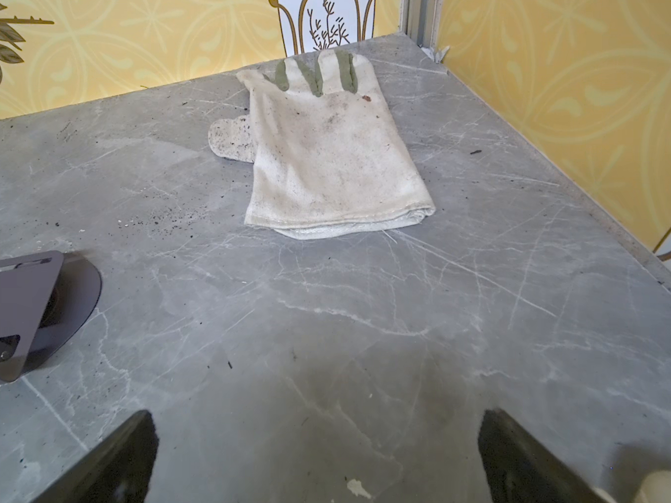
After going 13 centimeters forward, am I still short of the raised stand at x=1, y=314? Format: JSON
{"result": false}
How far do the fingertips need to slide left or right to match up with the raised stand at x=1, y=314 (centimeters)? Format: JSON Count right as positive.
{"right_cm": -19.0}
